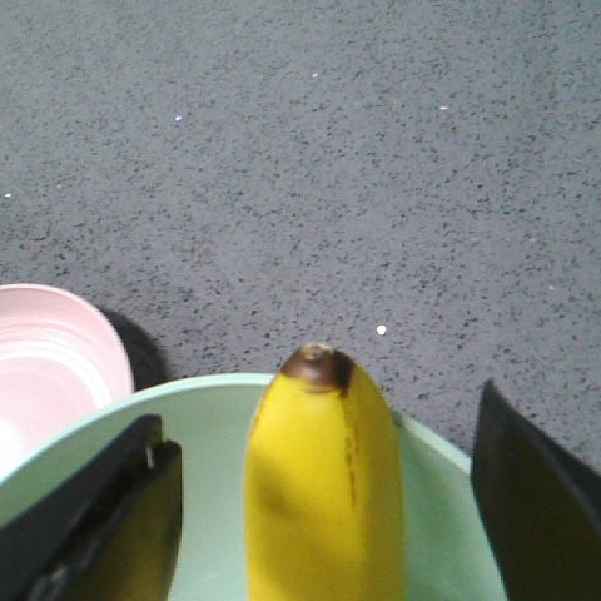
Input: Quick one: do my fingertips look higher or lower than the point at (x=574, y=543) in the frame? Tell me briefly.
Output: The fingertips are higher in the frame.
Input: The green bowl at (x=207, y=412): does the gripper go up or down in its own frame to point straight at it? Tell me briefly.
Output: It's down.
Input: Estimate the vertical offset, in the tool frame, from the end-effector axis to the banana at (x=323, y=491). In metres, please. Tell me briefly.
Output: It's 0.023 m down.
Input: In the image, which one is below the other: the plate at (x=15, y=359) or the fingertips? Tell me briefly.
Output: The fingertips appear below the plate at (x=15, y=359) in the image.
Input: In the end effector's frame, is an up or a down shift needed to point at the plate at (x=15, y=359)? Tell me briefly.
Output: Go down.
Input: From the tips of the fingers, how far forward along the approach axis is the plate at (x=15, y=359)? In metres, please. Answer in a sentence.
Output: Along the tool axis, the plate at (x=15, y=359) sits beyond the tool tip by 0.199 m.
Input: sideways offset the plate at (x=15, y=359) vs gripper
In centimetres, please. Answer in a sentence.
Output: The left-right offset of the plate at (x=15, y=359) with respect to the end effector is 16.2 cm left.
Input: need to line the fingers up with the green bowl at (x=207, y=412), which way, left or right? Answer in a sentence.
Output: For alignment with the green bowl at (x=207, y=412), the direction of travel is left.
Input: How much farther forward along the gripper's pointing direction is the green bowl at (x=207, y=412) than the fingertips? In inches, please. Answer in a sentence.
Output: In the gripper's forward direction, the gap from the tips to the green bowl at (x=207, y=412) measures 2.7 in.
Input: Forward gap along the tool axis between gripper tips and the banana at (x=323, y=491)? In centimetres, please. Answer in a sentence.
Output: Moving straight along its axis, the tool tip reaches the level of the banana at (x=323, y=491) after 1.9 cm.
